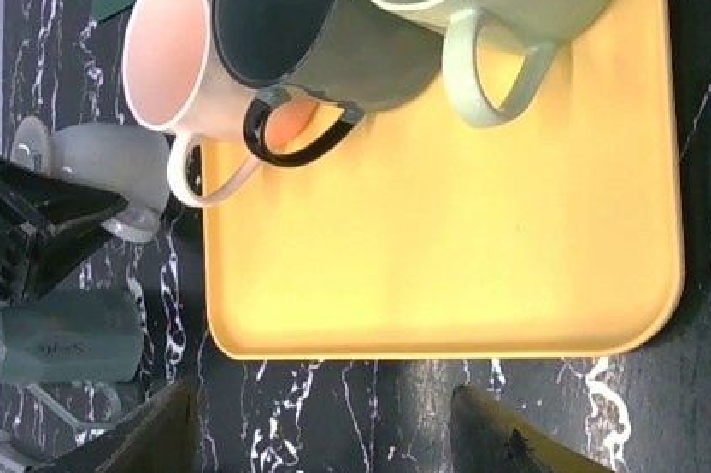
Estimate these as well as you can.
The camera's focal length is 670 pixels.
Suppose you drive the end effector forward by 62cm. Would you still come up short of the cream mug at (173, 81)?
Answer:
Nope.
How far ahead of your fingertips is the yellow tray at (443, 238), counting only the way the gripper faces in cm?
Answer:
About 16.6cm.
From the jaws, how far left or right is the cream mug at (173, 81) in cm?
Answer:
Looks like 9.0cm to the left.
Exercise: find the lateral displacement from the fingertips to the handle at (465, 89). Answer in cm.
Answer:
Looks like 5.1cm to the right.
How far across, left or right, is the yellow tray at (443, 238) from the jaws in cm?
Answer:
6.0cm to the right, roughly.
How far ahead along the tool axis is the handle at (465, 89) from the TCP in cm?
Answer:
13.4cm ahead.
